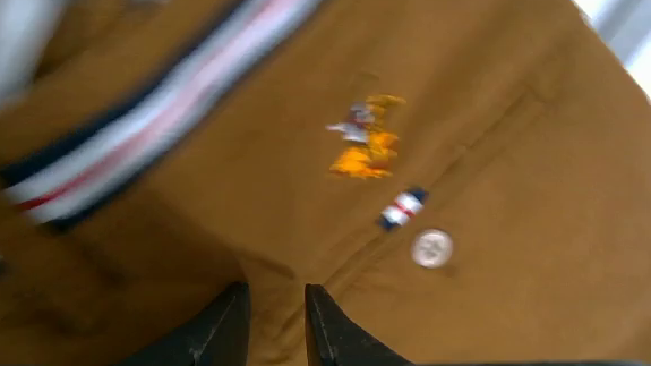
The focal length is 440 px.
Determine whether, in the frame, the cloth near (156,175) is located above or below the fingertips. above
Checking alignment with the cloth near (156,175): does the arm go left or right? left
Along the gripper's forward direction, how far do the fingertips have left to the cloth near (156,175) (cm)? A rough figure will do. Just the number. 1
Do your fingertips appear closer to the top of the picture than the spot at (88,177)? no
